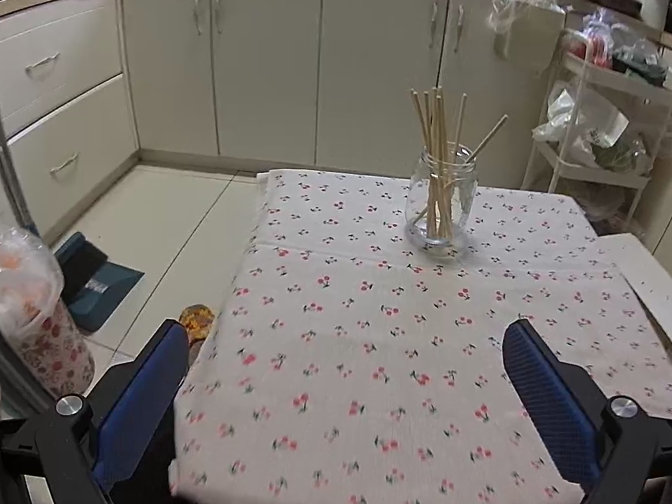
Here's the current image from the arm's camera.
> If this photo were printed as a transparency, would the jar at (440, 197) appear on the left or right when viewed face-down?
left
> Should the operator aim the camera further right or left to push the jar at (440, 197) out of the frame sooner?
left
